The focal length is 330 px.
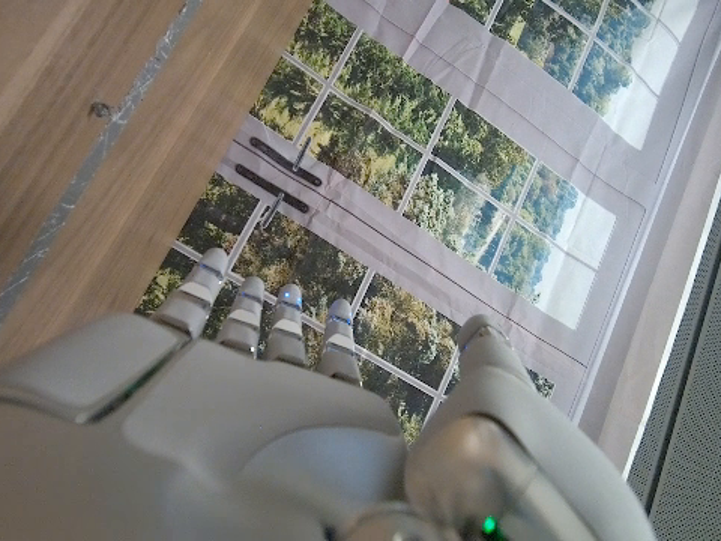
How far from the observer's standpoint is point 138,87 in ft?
0.77

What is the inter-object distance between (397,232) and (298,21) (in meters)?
0.34

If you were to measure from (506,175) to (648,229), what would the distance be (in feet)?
1.07

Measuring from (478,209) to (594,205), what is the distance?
0.25 meters

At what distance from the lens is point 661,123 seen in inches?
29.20

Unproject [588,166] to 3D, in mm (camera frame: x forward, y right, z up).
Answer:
(685, 440, 186)

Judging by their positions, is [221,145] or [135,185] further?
[221,145]

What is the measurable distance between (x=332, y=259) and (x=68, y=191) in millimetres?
350

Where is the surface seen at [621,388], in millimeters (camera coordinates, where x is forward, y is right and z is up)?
(667, 498, -211)

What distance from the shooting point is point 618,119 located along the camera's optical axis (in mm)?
713

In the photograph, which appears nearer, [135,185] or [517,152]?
[135,185]

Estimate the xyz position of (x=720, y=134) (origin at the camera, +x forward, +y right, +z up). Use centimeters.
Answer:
(77.6, 76.8, 26.8)

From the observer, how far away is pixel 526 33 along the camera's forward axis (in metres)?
0.67

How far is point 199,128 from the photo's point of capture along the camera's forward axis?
1.207ft

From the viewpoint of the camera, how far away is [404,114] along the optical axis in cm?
59.0

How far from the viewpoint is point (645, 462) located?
1.19m

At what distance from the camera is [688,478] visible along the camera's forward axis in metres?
1.08

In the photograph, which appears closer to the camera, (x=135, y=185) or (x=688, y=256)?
(x=135, y=185)

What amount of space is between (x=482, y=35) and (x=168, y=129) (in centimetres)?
59.9

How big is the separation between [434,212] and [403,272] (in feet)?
0.37

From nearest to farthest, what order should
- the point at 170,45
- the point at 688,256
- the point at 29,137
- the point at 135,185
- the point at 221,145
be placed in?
the point at 29,137
the point at 170,45
the point at 135,185
the point at 221,145
the point at 688,256

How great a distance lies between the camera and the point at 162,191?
1.157 ft

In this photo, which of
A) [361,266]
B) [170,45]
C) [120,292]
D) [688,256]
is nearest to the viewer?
[170,45]
